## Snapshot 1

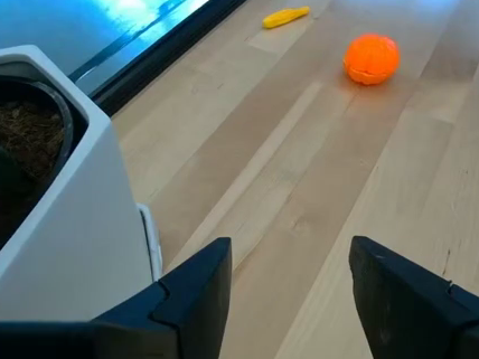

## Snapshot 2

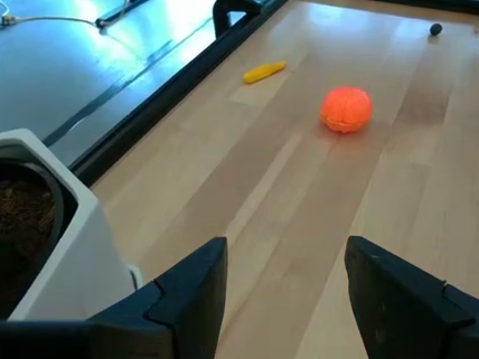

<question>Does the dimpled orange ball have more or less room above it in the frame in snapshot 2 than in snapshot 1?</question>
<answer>more</answer>
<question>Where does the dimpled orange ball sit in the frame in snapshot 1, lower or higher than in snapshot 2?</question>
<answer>higher</answer>
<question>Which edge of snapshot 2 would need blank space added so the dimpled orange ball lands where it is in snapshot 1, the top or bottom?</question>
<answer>bottom</answer>
